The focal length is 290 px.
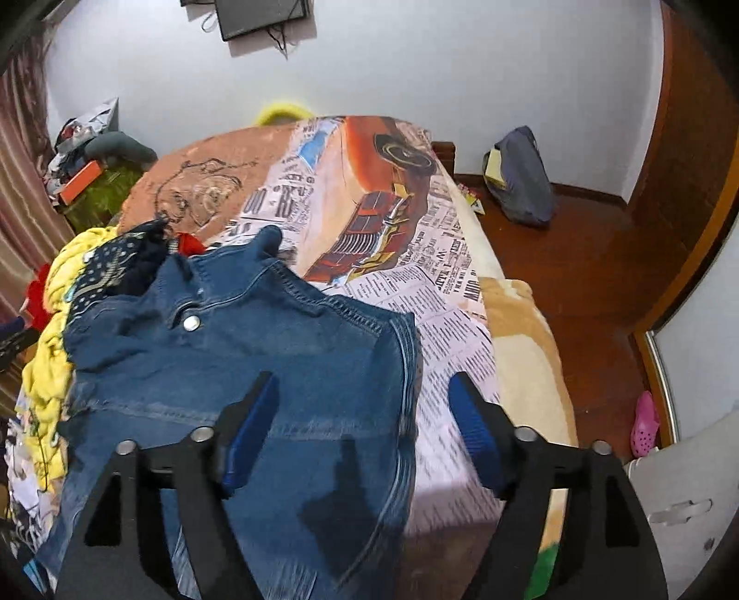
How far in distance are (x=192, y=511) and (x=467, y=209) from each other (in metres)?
0.536

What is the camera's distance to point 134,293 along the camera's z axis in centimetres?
29.7

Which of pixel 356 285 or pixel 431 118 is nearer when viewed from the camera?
pixel 356 285

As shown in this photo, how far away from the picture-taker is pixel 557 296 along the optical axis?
911mm

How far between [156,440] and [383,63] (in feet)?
4.528

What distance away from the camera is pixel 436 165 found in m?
0.534

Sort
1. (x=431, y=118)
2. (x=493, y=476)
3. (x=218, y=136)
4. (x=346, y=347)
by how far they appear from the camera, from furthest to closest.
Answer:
(x=431, y=118)
(x=218, y=136)
(x=346, y=347)
(x=493, y=476)

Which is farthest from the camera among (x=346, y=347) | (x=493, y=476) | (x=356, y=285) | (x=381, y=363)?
(x=356, y=285)

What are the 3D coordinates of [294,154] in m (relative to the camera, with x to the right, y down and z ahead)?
(-0.144, -0.282, 0.488)

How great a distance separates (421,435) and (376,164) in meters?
0.478

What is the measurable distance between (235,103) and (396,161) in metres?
1.090

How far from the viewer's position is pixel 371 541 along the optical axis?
0.444ft

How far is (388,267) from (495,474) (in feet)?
0.955

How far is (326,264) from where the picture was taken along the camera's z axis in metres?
0.340

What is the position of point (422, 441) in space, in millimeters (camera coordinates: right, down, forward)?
(41, 108, 197)

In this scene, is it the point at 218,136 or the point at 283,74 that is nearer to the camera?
the point at 218,136

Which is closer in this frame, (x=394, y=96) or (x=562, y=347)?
(x=562, y=347)

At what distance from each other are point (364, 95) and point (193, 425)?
1.336 m

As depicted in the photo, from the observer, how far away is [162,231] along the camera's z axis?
1.220 feet

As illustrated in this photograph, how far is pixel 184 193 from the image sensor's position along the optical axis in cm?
49.2

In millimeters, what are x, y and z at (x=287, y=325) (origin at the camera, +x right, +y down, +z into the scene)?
(-78, 24, 265)

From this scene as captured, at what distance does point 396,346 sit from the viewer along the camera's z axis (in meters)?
0.217

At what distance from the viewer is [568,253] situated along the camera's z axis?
103.9 centimetres
